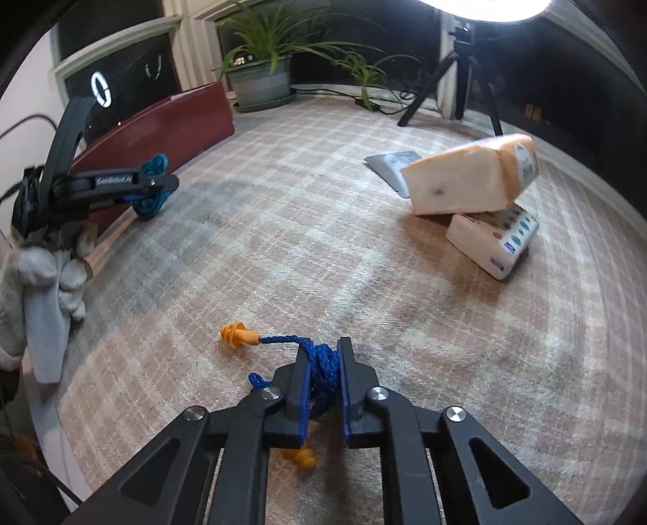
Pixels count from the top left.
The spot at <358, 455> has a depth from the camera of 96 millimetres.
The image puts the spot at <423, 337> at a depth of 129 millimetres.
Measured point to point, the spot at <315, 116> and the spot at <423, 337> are 399 millimetres apart.
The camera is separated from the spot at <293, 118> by 363 millimetres.
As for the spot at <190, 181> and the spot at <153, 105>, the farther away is the spot at <153, 105>.
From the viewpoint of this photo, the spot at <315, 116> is 363 millimetres away.
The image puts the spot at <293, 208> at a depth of 203 millimetres.
